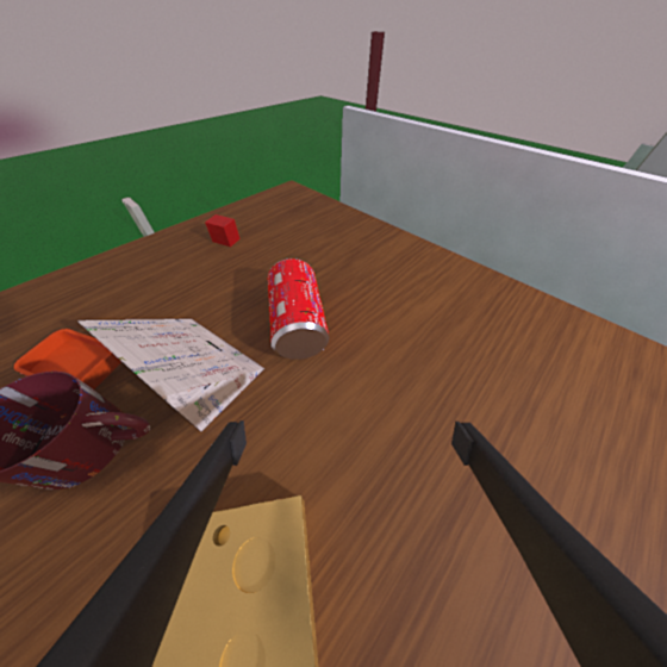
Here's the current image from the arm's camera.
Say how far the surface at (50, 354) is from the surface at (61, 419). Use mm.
106 millimeters
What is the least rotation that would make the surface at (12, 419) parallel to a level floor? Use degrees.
88 degrees
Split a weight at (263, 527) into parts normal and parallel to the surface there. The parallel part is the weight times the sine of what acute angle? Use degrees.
0 degrees
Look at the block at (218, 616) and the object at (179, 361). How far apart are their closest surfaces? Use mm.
78 millimeters
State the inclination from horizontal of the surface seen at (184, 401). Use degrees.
90 degrees
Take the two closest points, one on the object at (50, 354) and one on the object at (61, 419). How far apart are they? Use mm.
17 millimeters
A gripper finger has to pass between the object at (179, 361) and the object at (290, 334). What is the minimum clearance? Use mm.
26 millimeters
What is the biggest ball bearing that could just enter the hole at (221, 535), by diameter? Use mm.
12 millimeters
